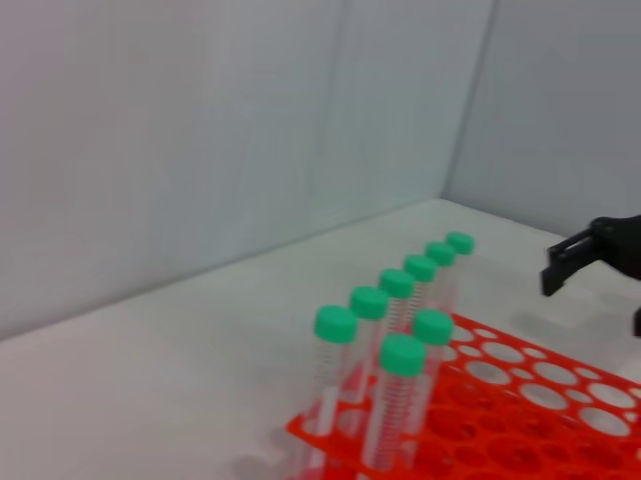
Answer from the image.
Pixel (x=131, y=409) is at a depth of 389 millimeters.
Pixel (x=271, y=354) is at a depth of 475 millimeters.
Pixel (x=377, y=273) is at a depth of 657 millimeters.
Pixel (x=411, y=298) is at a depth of 388 millimeters.
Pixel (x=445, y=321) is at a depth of 310 millimeters.
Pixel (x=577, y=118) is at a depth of 864 millimeters.
